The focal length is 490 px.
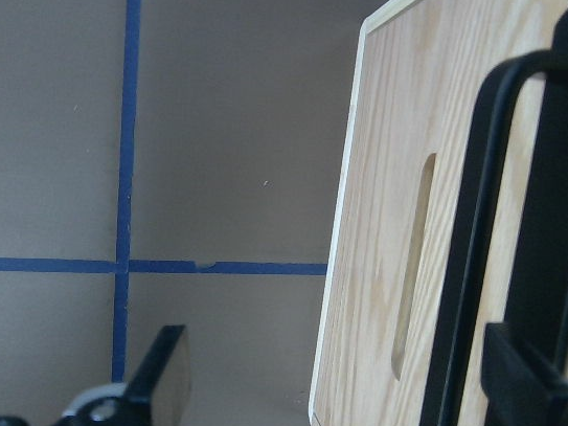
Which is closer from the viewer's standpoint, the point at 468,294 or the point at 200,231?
the point at 468,294

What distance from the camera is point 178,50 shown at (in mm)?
368

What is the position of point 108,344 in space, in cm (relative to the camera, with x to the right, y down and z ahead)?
(-13.7, 10.3, 38.4)

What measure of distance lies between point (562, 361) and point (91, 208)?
32.6 cm

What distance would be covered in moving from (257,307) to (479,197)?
28.2 cm

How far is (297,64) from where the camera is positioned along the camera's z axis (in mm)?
385

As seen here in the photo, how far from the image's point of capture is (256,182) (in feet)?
1.280

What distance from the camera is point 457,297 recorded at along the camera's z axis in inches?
5.84

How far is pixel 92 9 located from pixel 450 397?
0.343m

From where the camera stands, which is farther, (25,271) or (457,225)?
(25,271)

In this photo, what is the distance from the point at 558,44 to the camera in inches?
6.16

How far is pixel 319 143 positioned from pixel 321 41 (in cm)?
8.0

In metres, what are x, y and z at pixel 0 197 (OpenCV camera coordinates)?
(-0.204, -0.011, 0.358)

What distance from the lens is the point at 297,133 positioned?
0.391 meters

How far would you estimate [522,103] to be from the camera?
0.171m

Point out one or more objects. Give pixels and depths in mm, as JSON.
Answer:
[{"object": "handle", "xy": [542, 179], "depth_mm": 152}, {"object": "oblong notch", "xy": [414, 264], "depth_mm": 256}]

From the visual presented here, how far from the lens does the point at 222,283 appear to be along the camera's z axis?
395 millimetres
